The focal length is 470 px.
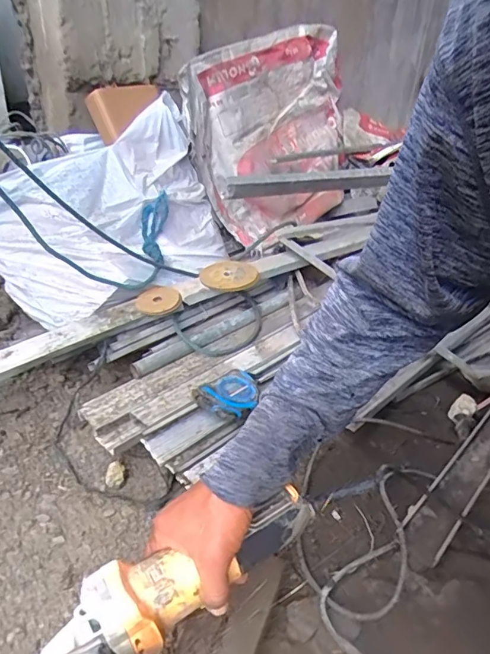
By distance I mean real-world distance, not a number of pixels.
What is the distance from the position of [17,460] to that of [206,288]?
399 mm

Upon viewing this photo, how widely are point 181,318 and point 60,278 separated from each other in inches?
8.34

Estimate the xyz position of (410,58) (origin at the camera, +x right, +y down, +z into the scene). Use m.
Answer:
(0.517, -0.840, 1.471)

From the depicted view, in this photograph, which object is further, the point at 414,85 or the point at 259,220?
the point at 414,85

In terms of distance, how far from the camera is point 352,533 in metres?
0.606

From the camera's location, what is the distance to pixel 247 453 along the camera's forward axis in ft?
1.374

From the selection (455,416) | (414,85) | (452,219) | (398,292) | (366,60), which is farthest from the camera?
(414,85)

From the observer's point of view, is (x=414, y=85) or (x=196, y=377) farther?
(x=414, y=85)

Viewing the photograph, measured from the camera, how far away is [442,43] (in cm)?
26.4

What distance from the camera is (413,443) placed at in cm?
73.2

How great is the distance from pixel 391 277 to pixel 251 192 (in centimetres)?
58.6

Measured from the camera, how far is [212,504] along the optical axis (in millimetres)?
409

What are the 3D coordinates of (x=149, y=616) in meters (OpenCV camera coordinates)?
(-0.077, 0.233, 0.378)

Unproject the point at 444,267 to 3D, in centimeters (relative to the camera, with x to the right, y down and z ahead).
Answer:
(15.2, -4.5, 35.8)

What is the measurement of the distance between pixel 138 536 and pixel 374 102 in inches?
54.12

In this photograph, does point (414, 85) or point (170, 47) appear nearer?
point (170, 47)

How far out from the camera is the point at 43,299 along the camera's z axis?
783 mm

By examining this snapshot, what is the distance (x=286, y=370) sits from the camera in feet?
1.458

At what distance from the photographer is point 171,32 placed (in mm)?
848

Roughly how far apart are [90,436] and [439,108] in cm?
63.7

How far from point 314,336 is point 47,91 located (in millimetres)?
699

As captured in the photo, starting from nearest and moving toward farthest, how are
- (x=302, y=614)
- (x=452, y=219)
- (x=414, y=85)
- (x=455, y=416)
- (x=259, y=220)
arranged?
(x=452, y=219), (x=302, y=614), (x=455, y=416), (x=259, y=220), (x=414, y=85)

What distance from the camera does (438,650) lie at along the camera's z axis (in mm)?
495
